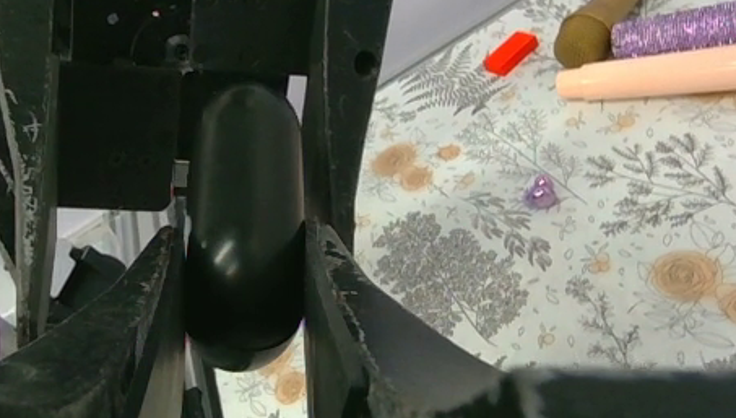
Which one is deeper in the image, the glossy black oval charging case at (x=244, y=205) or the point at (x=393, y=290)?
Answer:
the point at (x=393, y=290)
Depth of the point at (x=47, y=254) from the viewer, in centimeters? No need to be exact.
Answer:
16 cm
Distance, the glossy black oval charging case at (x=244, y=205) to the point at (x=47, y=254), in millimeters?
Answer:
61 mm
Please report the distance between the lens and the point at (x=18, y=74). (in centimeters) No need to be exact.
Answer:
17 cm
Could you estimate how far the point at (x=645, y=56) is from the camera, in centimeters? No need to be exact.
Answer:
61 cm
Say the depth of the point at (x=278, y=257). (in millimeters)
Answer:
131 mm
